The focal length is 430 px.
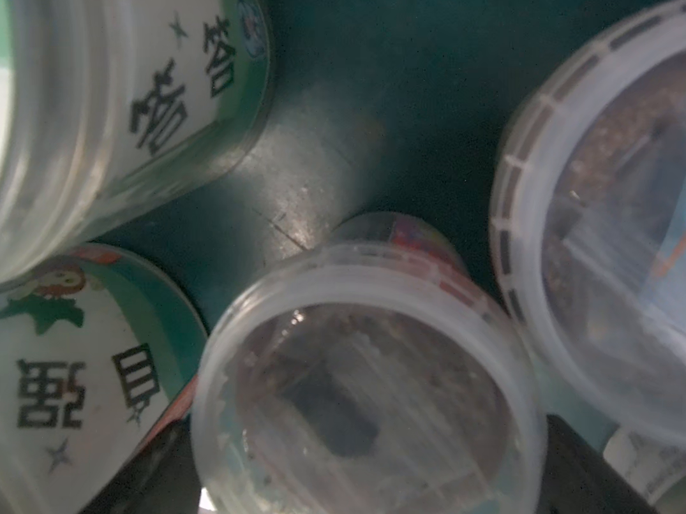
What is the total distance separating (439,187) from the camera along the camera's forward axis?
134 millimetres

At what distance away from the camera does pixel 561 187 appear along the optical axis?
0.241 ft

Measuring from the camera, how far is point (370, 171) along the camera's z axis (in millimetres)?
136

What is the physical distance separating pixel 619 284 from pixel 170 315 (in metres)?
0.130

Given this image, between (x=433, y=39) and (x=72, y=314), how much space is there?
12.6 cm

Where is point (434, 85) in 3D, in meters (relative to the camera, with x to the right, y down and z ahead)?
(0.028, -0.049, 0.125)

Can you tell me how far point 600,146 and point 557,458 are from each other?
0.055 meters

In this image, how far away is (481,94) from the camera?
0.405ft

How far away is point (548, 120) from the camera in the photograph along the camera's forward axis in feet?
0.231

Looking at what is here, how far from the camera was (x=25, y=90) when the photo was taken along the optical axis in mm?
56

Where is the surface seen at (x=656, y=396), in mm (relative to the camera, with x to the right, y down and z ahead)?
(54, 22, 76)

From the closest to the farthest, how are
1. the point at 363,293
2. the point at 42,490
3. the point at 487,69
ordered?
1. the point at 363,293
2. the point at 42,490
3. the point at 487,69

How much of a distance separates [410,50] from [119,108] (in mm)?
85

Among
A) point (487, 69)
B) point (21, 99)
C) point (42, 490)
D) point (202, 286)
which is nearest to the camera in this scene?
point (21, 99)

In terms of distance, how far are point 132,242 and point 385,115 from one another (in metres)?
0.100

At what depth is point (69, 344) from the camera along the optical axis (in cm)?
11.9

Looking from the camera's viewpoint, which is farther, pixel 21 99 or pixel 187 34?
pixel 187 34

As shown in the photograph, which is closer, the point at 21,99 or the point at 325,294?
the point at 21,99

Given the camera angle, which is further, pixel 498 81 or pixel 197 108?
pixel 498 81

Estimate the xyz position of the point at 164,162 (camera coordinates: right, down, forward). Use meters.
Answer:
(-0.038, -0.020, 0.093)

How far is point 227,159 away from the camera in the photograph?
12.9 cm

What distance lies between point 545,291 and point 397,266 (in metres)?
0.026

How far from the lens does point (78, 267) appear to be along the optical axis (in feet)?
0.463
